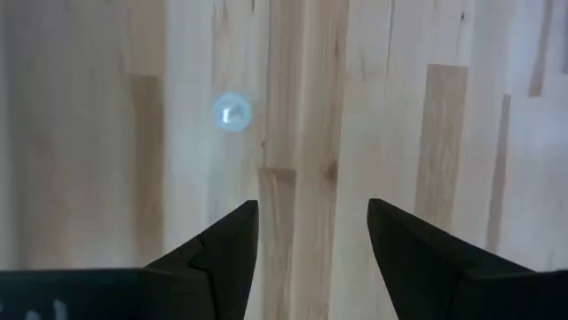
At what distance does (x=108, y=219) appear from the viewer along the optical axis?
11.14 inches

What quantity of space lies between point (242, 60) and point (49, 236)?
0.843ft

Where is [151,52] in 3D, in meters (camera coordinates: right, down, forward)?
(-0.128, -0.105, 0.271)

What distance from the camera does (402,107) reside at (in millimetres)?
300

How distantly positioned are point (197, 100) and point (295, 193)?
0.439 feet

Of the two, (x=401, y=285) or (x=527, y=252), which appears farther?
(x=527, y=252)

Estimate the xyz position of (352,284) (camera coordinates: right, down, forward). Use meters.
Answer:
(0.073, 0.134, 0.316)

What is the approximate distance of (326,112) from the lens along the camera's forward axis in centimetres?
29.3

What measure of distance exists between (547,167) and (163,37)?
17.06 inches

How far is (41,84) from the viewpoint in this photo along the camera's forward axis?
264 millimetres

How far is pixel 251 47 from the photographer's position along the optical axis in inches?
10.98

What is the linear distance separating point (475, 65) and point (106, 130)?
0.38 metres

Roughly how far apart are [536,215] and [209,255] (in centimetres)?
40.6

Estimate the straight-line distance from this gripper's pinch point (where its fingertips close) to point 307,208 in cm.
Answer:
19.4

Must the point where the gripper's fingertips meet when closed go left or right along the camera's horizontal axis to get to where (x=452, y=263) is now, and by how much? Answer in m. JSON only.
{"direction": "right", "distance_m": 0.025}

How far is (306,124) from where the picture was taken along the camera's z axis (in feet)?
0.96

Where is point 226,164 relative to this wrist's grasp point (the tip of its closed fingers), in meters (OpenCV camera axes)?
(-0.070, -0.018, 0.179)

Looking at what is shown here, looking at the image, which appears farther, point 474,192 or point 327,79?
point 474,192

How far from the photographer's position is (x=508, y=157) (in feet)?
1.04

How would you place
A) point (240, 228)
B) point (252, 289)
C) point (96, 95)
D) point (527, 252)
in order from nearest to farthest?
1. point (240, 228)
2. point (96, 95)
3. point (252, 289)
4. point (527, 252)

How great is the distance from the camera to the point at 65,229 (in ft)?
0.92

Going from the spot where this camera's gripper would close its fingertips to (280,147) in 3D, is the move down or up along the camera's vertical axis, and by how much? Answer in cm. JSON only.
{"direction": "up", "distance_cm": 3.6}

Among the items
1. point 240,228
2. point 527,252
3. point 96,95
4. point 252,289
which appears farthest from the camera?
point 527,252

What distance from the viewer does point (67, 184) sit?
0.905 feet

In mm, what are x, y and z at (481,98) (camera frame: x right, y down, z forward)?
(210, -70, 307)

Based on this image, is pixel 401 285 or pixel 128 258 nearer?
pixel 401 285
